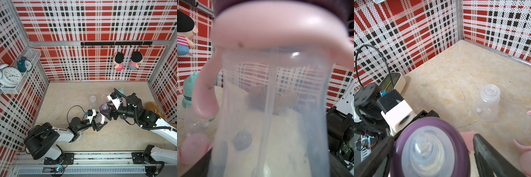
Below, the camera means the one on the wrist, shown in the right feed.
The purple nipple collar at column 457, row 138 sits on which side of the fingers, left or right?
Measured against the claw, the purple nipple collar at column 457, row 138 lies right.

